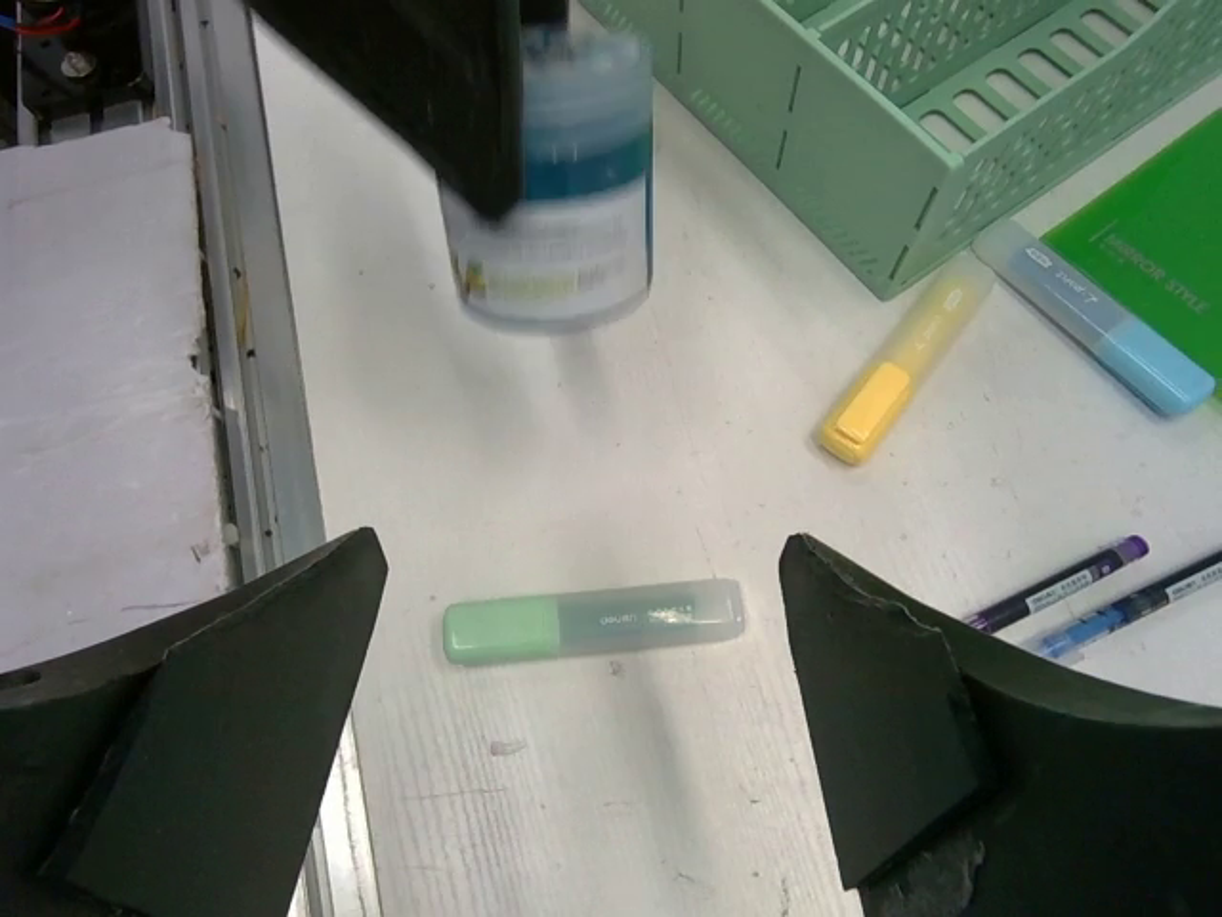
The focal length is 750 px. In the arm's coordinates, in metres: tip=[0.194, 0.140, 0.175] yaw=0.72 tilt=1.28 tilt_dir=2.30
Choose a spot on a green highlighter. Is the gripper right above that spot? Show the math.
Green highlighter: at (592, 621)
Spot straight below the gripper: (604, 667)
Offset right in the picture ≈ -0.005 m
Offset up in the picture ≈ 0.016 m
Picture right, in the arm's axes = (cos(yaw), sin(yaw)) = (cos(0.72), sin(0.72)) = (0.752, 0.659)
Picture up, in the arm's axes = (-sin(yaw), cos(yaw)) = (-0.659, 0.752)
Move = offset right × picture right + offset up × picture up = -0.005 × (0.752, 0.659) + 0.016 × (-0.659, 0.752) = (-0.014, 0.009) m
New position = tip + move = (0.194, 0.140) + (-0.014, 0.009) = (0.180, 0.149) m
Distance to move = √((-0.014)² + 0.009²) = 0.017 m
Lined up (within 0.02 m)? 0.017 < 0.02, so yes
